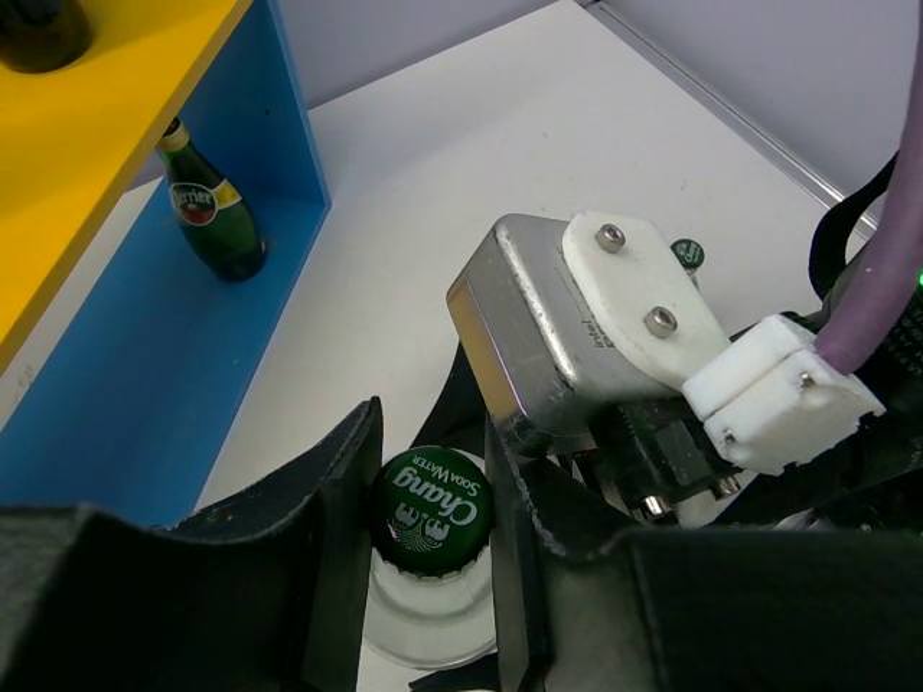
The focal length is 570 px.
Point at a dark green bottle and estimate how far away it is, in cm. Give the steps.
Pixel: (217, 219)
Endpoints: (179, 220), (232, 185)
Apparent size = sqrt((232 - 179)^2 + (220 - 185)^2) = 64 px
True size: about 5.8 cm
Distance = focal length * true size / apparent size = 570 * 5.8 / 64 = 51.7 cm
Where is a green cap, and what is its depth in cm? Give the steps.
Pixel: (430, 503)
Endpoints: (430, 447), (430, 575)
Apparent size = 575 - 447 = 128 px
True size: about 2.6 cm
Distance = focal length * true size / apparent size = 570 * 2.6 / 128 = 11.6 cm
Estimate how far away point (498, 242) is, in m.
0.110
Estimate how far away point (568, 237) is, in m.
0.113
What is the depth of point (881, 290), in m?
0.108
